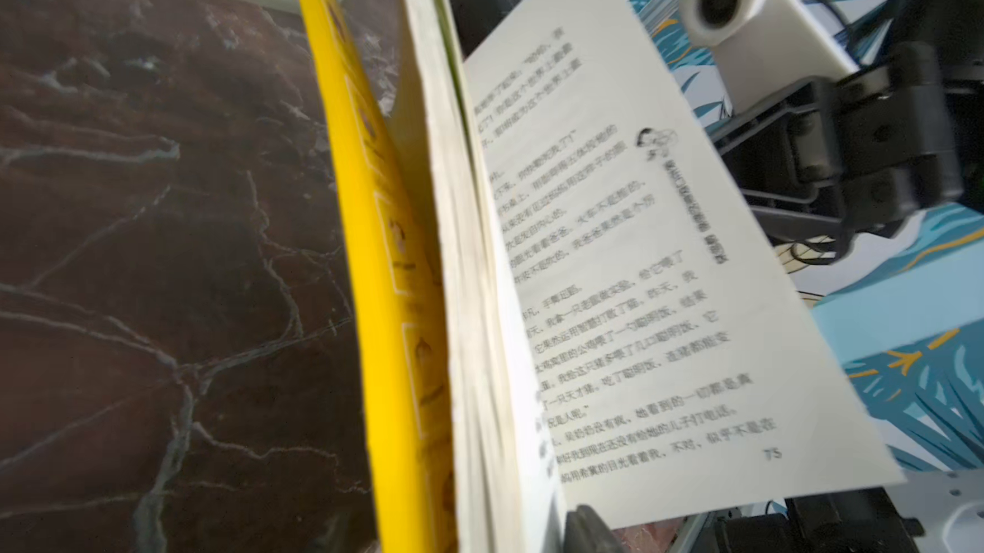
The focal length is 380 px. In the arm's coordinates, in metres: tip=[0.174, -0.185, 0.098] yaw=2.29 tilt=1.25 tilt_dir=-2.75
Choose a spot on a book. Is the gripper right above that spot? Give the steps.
Book: at (595, 355)
Going straight down, the gripper lands at: (459, 521)
Error right in the picture ≈ 0.067 m
Error up in the picture ≈ 0.065 m
Picture right, in the arm's axes = (cos(yaw), sin(yaw)) = (cos(2.29), sin(2.29)) = (-0.659, 0.752)
Picture up, in the arm's axes = (-sin(yaw), cos(yaw)) = (-0.752, -0.659)
Move = error right · picture right + error up · picture up = 0.067 · (-0.659, 0.752) + 0.065 · (-0.752, -0.659) = (-0.093, 0.008) m
Goal = tip + move = (0.174, -0.185) + (-0.093, 0.008) = (0.081, -0.177) m
Length of the move = √((-0.093)² + 0.008²) = 0.093 m
Lined up (within 0.02 m)? 0.093 ≥ 0.02, so no
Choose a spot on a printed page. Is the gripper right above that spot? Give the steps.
Printed page: at (703, 409)
Going straight down, the gripper lands at: (459, 521)
Error right in the picture ≈ 0.092 m
Error up in the picture ≈ 0.042 m
Picture right, in the arm's axes = (cos(yaw), sin(yaw)) = (cos(2.29), sin(2.29)) = (-0.659, 0.752)
Picture up, in the arm's axes = (-sin(yaw), cos(yaw)) = (-0.752, -0.659)
Move = error right · picture right + error up · picture up = 0.092 · (-0.659, 0.752) + 0.042 · (-0.752, -0.659) = (-0.092, 0.042) m
Goal = tip + move = (0.174, -0.185) + (-0.092, 0.042) = (0.082, -0.143) m
Length of the move = √((-0.092)² + 0.042²) = 0.101 m
Lined up (within 0.02 m)? 0.101 ≥ 0.02, so no
